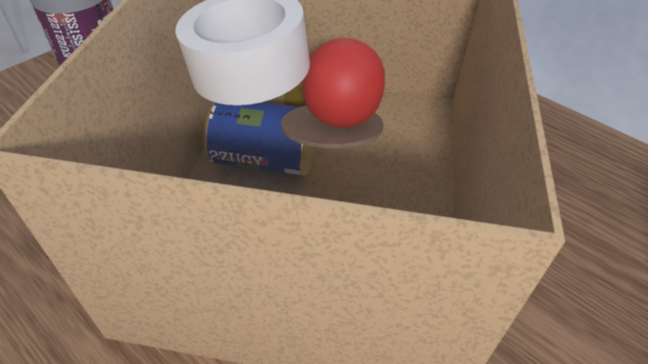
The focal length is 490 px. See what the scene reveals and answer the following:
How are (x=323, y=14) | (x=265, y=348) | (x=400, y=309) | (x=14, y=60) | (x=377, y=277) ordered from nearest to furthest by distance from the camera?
(x=377, y=277), (x=400, y=309), (x=265, y=348), (x=323, y=14), (x=14, y=60)

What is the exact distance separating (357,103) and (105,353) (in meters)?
0.300

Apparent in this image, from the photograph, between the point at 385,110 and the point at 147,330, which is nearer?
the point at 147,330

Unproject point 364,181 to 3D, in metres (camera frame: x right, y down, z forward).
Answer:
(0.046, 0.000, 0.547)

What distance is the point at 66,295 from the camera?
44.7 cm

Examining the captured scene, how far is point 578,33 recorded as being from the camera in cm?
212.4

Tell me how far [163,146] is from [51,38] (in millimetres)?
187

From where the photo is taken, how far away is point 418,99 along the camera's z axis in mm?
650

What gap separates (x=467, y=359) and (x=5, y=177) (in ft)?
1.000

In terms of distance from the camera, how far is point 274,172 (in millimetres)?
535

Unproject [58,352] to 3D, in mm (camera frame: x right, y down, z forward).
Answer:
(-222, 143, 411)

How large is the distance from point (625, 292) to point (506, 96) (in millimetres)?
245

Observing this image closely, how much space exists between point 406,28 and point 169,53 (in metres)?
0.286

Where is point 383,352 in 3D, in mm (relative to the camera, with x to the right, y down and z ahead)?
(42, 121, 346)

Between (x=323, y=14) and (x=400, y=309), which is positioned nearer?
(x=400, y=309)

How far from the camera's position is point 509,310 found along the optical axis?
0.914 feet

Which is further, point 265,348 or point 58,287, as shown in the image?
point 58,287

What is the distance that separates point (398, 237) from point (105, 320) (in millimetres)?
270

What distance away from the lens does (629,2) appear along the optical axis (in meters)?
2.326

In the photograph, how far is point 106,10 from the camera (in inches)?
20.63

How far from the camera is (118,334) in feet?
1.343

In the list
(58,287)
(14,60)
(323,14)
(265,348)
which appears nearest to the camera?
(265,348)

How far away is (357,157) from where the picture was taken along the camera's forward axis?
57.2 cm
